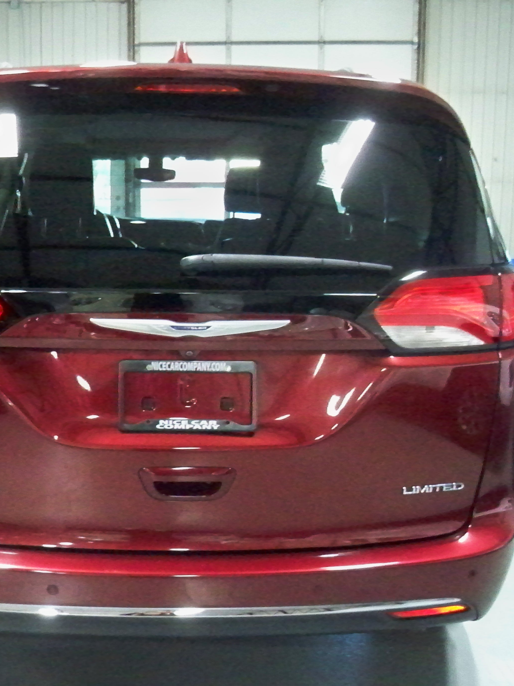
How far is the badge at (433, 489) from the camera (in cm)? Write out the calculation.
Opposite edges: (401, 491), (465, 486)
Real span ≈ 14.8 cm
Span in pixels = √((465 - 401)² + (491 - 486)²) = 64 px
Focal length ≈ 920 px
Depth = focal length × real span / span in pixels = 920 × 14.8 / 64 = 212.8 cm
